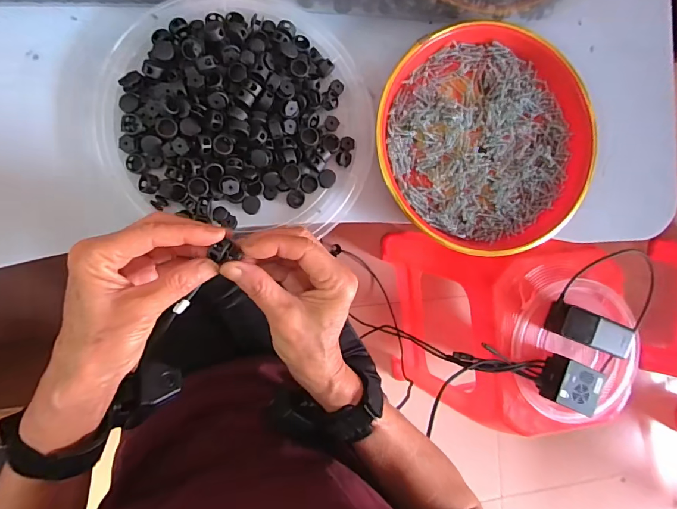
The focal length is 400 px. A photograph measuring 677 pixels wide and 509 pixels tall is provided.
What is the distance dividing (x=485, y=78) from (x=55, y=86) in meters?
0.395

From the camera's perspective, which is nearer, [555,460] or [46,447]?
[46,447]

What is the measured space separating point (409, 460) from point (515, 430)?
46.6 centimetres

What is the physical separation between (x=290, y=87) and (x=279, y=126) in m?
0.037

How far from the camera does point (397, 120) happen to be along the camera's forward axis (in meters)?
0.382

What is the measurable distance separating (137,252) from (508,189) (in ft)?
1.110

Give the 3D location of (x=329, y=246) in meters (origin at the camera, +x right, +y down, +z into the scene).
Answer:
(-0.023, -0.024, 1.070)

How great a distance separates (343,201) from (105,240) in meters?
0.202

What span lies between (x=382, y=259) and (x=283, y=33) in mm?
805

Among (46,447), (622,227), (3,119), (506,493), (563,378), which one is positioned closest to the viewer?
(46,447)

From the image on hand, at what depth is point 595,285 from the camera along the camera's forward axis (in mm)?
704

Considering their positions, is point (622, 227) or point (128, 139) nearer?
point (128, 139)

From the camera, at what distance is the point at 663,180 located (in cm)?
42.1

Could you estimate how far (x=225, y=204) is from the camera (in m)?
0.360

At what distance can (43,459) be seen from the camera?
10.07 inches

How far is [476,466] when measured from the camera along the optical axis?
124.1 centimetres

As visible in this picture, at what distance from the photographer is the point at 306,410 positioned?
0.342 m

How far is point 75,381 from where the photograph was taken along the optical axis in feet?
0.780

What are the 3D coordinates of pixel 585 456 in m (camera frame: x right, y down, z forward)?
(0.762, 0.619, 1.260)

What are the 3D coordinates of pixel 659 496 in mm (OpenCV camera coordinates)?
(1049, 786, 1343)

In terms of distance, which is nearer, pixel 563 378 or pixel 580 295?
pixel 563 378

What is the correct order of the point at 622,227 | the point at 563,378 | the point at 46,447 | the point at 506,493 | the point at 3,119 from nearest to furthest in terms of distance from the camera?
1. the point at 46,447
2. the point at 3,119
3. the point at 622,227
4. the point at 563,378
5. the point at 506,493

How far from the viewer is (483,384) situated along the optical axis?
72.4cm
